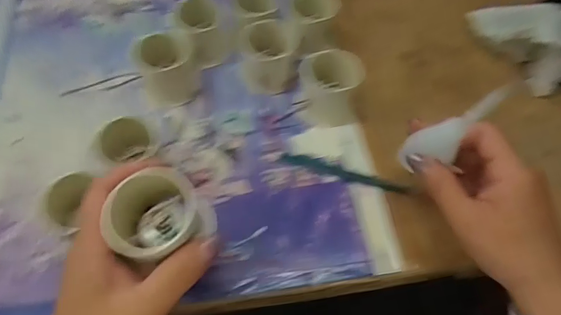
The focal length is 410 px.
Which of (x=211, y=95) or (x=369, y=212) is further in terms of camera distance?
(x=211, y=95)

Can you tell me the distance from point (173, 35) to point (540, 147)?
0.379 metres

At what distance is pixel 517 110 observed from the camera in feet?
1.409

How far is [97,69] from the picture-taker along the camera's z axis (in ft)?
1.406

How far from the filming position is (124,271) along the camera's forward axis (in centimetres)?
22.9

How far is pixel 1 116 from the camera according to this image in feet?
1.279

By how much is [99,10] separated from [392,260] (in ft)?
1.342

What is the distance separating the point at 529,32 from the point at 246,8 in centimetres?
28.8

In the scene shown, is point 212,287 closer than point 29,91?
Yes

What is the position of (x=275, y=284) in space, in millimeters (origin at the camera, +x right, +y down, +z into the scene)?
(-4, 99, 317)

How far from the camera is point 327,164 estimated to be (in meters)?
0.375

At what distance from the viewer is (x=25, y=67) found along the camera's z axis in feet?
1.364

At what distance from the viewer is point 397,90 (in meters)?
0.439

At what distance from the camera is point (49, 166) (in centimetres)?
37.2

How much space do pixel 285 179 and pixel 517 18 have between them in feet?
0.952

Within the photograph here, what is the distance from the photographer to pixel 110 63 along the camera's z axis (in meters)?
0.435

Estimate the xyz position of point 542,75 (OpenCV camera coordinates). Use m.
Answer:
(0.276, -0.087, 0.429)

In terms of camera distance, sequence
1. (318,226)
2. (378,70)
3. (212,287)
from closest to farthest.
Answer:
(212,287), (318,226), (378,70)

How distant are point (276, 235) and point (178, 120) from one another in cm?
14.8

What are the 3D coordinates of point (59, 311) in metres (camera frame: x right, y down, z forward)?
(-0.125, 0.087, 0.229)

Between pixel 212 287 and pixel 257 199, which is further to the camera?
pixel 257 199

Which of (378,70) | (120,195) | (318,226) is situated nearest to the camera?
(120,195)

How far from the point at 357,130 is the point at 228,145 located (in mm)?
125
